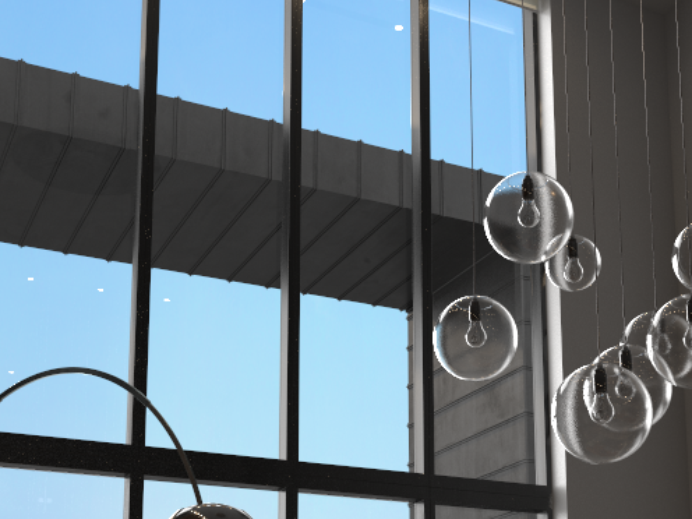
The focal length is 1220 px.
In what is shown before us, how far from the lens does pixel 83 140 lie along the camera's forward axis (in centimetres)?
708

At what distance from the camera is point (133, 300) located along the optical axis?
22.4 ft

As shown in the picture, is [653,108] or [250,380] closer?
[250,380]

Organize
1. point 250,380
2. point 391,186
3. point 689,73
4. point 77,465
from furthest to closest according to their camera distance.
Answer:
point 689,73 > point 391,186 > point 250,380 > point 77,465

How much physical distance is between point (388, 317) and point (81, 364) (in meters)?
1.87

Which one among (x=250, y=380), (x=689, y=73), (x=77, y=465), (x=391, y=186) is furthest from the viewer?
(x=689, y=73)

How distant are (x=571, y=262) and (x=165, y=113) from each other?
420 centimetres

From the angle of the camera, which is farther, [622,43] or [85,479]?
[622,43]

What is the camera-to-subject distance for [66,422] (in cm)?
647

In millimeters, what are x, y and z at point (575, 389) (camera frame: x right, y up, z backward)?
(522, -291, -2760)

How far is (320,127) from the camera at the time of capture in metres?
7.74

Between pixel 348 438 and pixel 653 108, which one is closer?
pixel 348 438

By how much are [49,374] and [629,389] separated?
253cm

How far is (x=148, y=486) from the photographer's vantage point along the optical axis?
6.52 m

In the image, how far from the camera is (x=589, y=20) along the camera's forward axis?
860 centimetres

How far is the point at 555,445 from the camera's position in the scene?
7445 mm

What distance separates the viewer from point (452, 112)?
323 inches

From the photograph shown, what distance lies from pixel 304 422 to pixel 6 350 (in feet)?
5.39

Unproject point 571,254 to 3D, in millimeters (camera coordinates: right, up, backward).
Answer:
(654, 17, -3580)

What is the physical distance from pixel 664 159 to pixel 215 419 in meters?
3.69

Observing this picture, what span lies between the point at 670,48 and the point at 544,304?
220 cm

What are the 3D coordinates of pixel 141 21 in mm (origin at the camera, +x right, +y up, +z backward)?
(-1139, 1307, -7490)

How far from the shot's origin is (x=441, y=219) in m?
7.88
